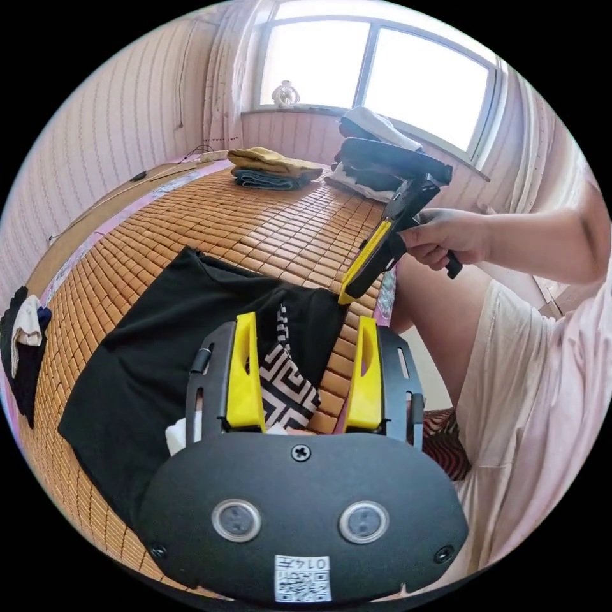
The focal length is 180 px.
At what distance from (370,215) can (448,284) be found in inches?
13.61

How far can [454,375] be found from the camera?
0.22 metres

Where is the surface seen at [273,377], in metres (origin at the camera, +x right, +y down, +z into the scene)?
(-0.040, 0.073, 0.189)

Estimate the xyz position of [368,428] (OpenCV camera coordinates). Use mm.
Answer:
(22, 44, 58)

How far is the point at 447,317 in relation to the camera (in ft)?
0.81

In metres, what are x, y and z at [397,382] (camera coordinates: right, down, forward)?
(0.040, 0.032, 0.072)

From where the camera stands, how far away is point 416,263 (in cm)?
33.6

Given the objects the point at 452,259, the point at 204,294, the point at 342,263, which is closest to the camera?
the point at 452,259

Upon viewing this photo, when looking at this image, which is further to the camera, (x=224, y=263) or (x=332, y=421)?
(x=224, y=263)

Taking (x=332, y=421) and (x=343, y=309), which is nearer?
(x=332, y=421)

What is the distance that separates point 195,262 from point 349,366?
0.29 metres

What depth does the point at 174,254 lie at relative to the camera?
1.010 ft

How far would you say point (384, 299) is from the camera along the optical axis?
0.32m

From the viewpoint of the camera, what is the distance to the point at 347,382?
0.693 feet

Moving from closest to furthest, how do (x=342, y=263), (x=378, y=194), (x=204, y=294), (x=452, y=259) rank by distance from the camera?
(x=452, y=259), (x=204, y=294), (x=342, y=263), (x=378, y=194)

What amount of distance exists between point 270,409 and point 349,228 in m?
0.43

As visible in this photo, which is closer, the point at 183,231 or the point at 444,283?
the point at 444,283

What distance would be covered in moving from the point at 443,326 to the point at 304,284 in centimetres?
25.0

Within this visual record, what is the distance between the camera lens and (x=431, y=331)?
11.17 inches

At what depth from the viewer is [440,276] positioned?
0.905ft

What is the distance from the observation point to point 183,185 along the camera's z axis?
550 mm

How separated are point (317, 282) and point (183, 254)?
0.25 meters
